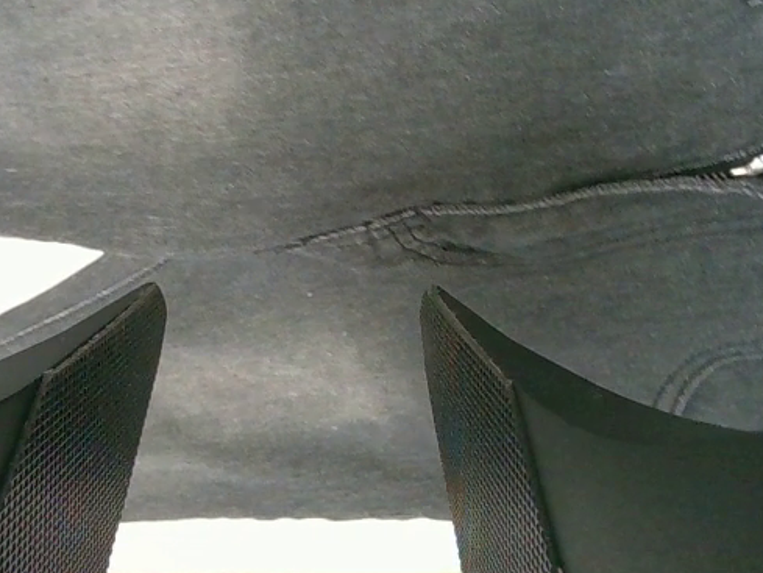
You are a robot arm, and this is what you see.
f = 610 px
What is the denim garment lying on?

The denim garment is on a white surface.

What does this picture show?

A close-up from a gripper camera of a dark grey denim garment on a white surface, with two dark textured gripper fingers in the foreground.

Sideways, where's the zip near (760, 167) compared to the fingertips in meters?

right by 0.152 metres

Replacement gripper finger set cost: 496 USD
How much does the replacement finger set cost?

It costs 496 USD.

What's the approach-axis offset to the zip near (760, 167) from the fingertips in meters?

approximately 0.062 metres

